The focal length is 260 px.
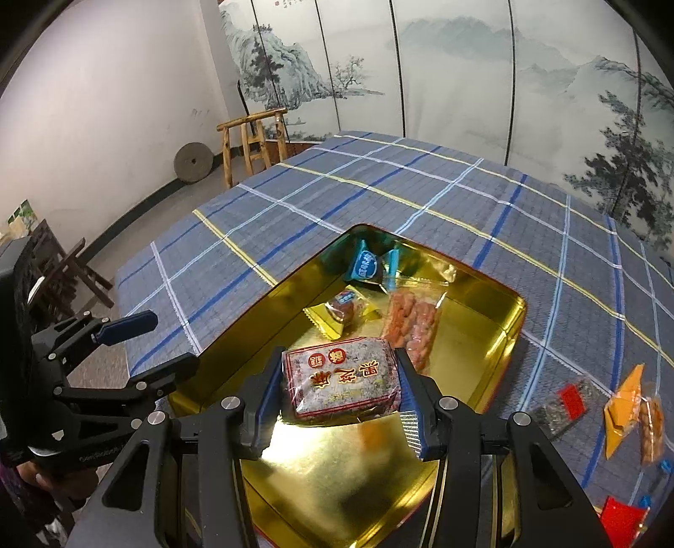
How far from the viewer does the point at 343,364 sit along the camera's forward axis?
10.2 cm

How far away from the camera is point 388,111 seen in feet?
3.35

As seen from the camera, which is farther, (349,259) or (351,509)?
(349,259)

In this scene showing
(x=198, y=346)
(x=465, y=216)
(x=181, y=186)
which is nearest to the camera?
(x=198, y=346)

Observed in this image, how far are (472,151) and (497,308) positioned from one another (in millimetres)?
982

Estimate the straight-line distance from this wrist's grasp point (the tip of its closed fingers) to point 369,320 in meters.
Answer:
0.10

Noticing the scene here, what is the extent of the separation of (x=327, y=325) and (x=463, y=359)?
4.60 inches

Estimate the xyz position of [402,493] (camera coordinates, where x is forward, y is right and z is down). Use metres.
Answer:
(0.131, 0.044, 0.141)

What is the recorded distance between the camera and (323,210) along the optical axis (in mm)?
363

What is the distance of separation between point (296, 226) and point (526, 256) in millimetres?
303

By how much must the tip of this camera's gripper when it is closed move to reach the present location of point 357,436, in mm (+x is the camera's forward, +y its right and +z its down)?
(36, 13, 73)

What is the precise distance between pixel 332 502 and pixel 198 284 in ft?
0.94

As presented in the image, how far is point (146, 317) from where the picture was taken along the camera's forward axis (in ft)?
0.56

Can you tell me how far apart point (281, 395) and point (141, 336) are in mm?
276

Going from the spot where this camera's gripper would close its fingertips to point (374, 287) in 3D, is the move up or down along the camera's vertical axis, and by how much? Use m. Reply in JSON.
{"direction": "up", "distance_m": 0.034}

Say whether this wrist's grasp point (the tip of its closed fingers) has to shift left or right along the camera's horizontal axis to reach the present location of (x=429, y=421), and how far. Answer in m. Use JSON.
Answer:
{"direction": "right", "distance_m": 0.027}

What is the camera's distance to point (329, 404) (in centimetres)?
9.2

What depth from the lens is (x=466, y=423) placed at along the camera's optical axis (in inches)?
2.48

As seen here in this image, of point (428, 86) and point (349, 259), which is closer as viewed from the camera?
point (349, 259)

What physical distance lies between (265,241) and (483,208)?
0.31 m

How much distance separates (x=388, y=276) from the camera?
237mm

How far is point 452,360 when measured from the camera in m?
0.19

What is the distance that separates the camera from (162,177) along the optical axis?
7.312 feet

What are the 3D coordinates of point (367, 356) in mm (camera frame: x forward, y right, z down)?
(104, 12, 29)

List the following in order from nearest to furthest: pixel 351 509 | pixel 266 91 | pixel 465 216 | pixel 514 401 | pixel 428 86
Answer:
1. pixel 351 509
2. pixel 514 401
3. pixel 465 216
4. pixel 428 86
5. pixel 266 91

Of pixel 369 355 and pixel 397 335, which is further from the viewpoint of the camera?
pixel 397 335

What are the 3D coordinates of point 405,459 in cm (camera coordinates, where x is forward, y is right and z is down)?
(14.8, 4.8, 12.2)
